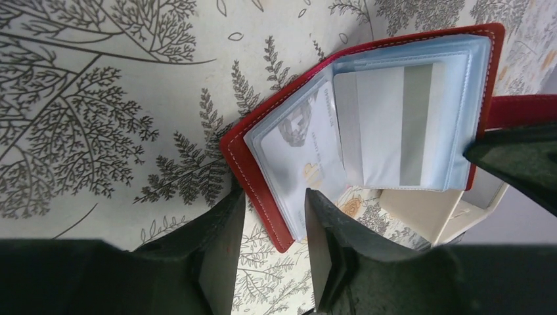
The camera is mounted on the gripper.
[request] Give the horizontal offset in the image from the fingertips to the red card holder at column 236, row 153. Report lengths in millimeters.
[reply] left: 18 mm
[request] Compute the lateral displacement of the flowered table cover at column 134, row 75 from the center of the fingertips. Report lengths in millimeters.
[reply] left: 48 mm
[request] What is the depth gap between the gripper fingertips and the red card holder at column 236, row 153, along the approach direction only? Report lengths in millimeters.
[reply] around 5 mm
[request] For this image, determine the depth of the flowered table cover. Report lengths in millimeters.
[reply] around 96 mm
